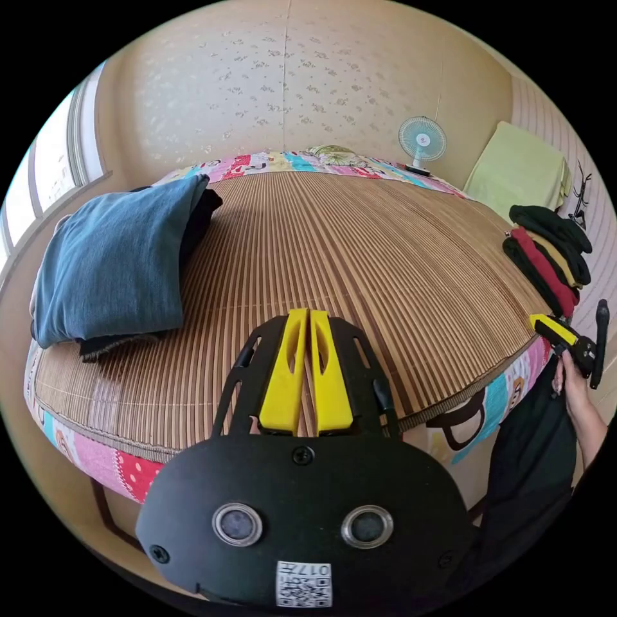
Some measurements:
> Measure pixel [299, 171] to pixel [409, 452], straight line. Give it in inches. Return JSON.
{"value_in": 37.8}
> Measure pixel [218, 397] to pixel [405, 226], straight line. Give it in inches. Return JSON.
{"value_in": 19.8}
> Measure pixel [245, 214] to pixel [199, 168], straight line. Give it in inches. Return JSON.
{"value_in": 49.5}
